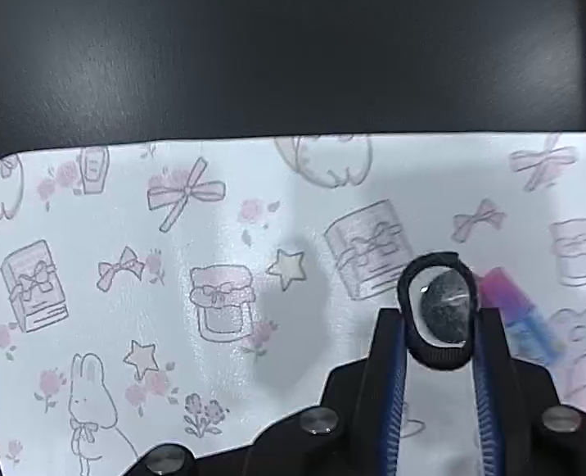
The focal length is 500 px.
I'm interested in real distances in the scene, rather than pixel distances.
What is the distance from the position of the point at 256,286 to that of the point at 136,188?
0.074 meters

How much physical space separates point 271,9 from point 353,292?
0.145m

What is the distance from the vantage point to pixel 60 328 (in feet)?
0.761

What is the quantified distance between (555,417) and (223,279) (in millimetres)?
175

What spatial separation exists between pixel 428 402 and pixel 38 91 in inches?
9.94

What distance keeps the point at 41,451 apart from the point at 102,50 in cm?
20.8

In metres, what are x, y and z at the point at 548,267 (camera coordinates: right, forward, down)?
(0.126, 0.227, 0.017)

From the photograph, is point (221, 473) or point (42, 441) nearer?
point (221, 473)

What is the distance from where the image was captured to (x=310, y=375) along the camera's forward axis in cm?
22.9

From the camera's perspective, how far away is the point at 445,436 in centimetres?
22.5

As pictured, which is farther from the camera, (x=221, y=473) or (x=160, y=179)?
(x=160, y=179)

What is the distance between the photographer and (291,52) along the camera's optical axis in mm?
235

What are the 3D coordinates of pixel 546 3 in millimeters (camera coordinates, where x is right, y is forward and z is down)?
(136, 232, -132)

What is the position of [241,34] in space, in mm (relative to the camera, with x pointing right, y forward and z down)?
(-29, 236, -99)

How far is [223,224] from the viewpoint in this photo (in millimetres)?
233

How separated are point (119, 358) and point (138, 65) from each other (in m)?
0.141

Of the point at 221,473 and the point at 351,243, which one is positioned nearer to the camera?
the point at 221,473

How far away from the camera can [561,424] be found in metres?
0.072

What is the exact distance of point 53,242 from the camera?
234 mm

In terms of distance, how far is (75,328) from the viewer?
0.761 ft

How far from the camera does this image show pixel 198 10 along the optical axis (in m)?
0.237
